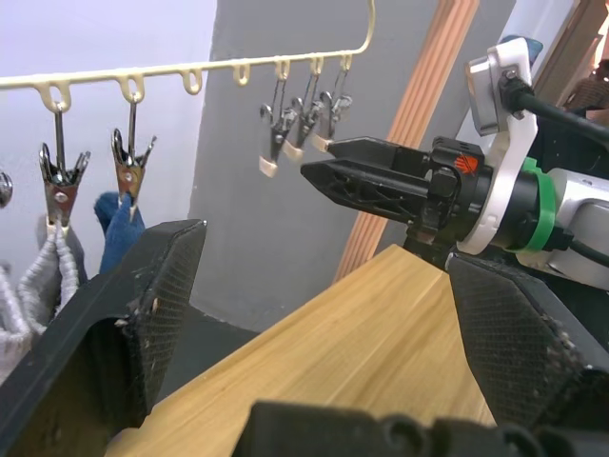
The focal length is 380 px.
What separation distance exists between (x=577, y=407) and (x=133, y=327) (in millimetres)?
77

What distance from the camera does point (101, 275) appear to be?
2.71 inches

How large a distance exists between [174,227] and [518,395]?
0.08m

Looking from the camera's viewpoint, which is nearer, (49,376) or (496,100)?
(49,376)

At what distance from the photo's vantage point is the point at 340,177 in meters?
0.20

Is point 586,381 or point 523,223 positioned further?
point 523,223

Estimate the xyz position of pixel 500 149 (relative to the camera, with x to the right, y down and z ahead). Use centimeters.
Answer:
(10.5, -4.1, 19.3)

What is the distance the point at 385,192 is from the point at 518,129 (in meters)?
0.07

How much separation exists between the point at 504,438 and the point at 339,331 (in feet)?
1.39

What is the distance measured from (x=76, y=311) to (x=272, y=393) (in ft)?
1.12

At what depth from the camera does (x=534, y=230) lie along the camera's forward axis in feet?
0.65

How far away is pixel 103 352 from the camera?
62 millimetres

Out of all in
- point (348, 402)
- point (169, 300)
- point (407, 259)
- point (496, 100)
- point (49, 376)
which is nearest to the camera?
point (49, 376)

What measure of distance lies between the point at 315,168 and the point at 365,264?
422mm

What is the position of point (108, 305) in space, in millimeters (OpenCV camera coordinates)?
(-32, 13, 63)

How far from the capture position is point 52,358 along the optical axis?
5.5 centimetres

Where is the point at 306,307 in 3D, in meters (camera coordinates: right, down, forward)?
(0.010, 0.108, 0.508)

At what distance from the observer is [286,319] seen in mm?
483

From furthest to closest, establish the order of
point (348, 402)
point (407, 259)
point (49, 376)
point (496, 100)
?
point (407, 259) → point (348, 402) → point (496, 100) → point (49, 376)

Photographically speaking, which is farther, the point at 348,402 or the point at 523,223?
the point at 348,402

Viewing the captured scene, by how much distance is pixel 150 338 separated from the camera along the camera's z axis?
2.62 inches

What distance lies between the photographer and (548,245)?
202mm

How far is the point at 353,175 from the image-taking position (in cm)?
19.9
